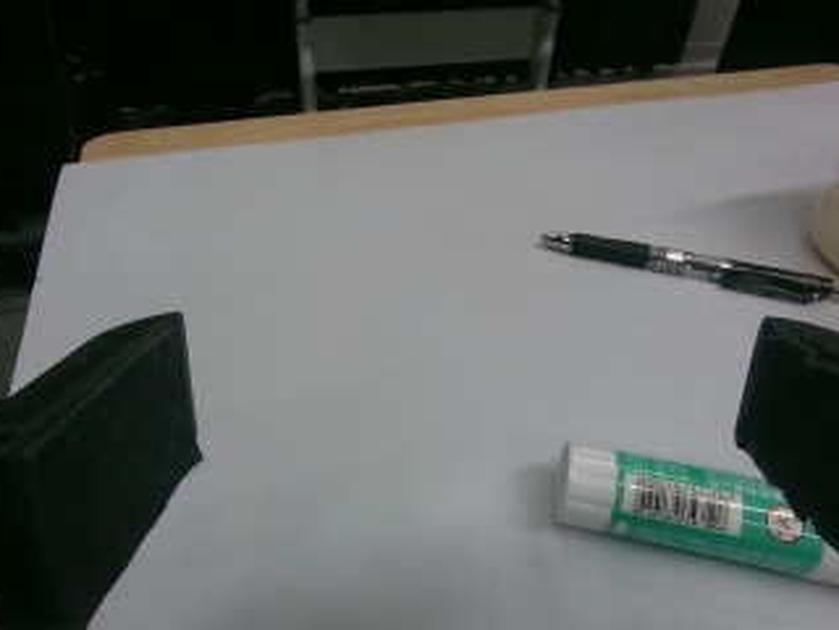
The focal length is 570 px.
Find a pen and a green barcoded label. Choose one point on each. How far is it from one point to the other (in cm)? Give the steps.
Pen: pixel (798, 287), depth ≈ 27.2 cm
Green barcoded label: pixel (696, 507), depth ≈ 16.2 cm
Offset in the image plane ≈ 12.5 cm
Depth offset = 27.2 - 16.2 = 11.0 cm
Straight-line distance = sqrt(offset in the image plane^2 + depth offset^2) = sqrt(12.5^2 + 11.0^2) = 16.7 cm
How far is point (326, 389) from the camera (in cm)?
22.3
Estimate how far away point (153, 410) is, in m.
0.077
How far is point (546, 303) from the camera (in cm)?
26.7
